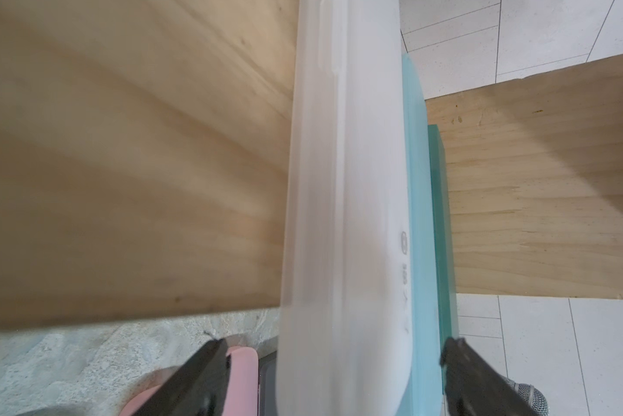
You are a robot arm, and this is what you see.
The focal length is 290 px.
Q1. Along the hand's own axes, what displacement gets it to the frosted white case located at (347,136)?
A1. Go 0.003 m right, 0.061 m up and 0.021 m forward.

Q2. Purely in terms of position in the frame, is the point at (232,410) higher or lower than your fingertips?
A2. The point at (232,410) is lower in the frame.

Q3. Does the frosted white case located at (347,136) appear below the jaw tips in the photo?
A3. No.

